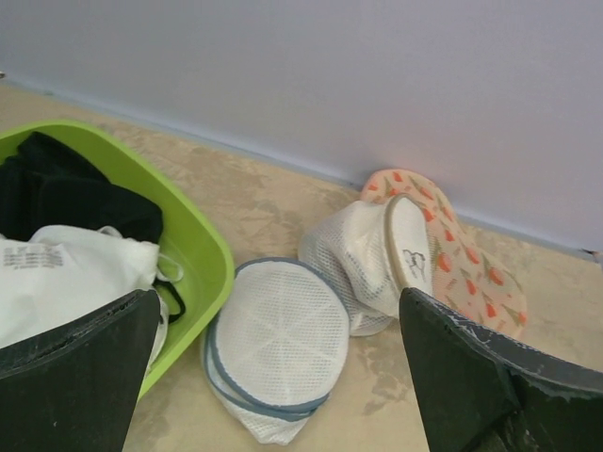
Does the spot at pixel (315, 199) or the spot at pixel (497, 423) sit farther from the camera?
spot at pixel (315, 199)
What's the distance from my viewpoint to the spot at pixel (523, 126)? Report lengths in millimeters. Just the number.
580
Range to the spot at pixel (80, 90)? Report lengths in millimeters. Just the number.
545
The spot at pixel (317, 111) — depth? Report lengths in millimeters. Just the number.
566
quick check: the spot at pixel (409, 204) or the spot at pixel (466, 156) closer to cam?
spot at pixel (409, 204)
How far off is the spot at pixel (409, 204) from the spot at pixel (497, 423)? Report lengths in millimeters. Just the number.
458
